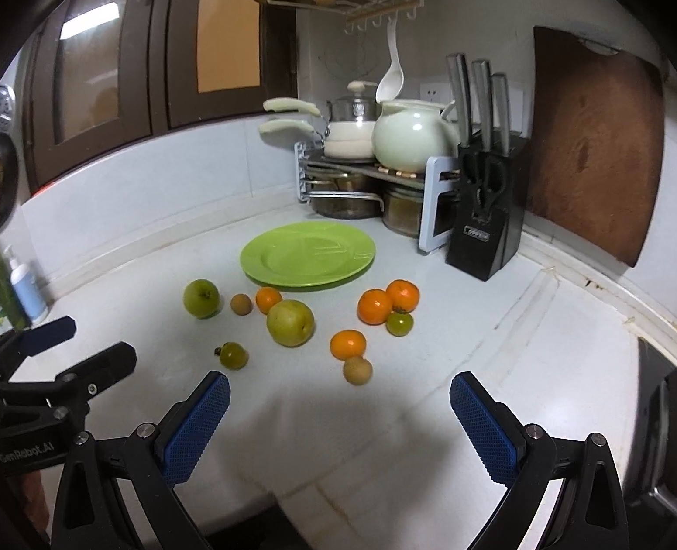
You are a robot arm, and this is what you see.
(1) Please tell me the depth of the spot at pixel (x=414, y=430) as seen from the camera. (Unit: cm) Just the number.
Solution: 19.4
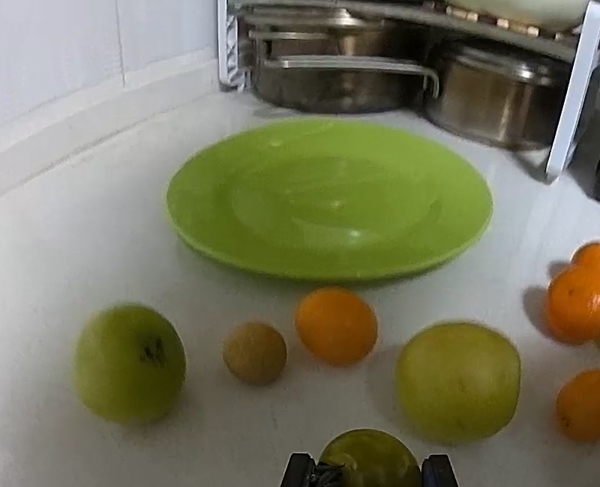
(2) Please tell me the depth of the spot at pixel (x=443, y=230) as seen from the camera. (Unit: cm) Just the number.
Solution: 27.3
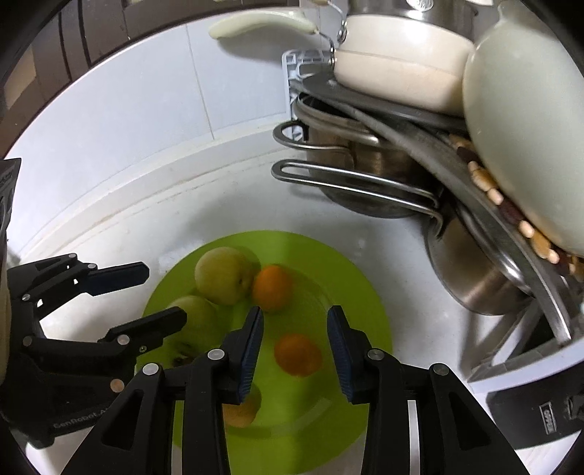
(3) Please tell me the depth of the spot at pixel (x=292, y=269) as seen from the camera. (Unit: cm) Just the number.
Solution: 20.6
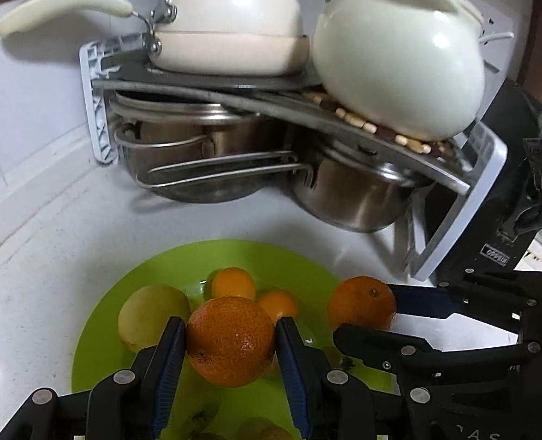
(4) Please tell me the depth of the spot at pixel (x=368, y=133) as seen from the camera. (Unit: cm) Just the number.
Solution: 20.0
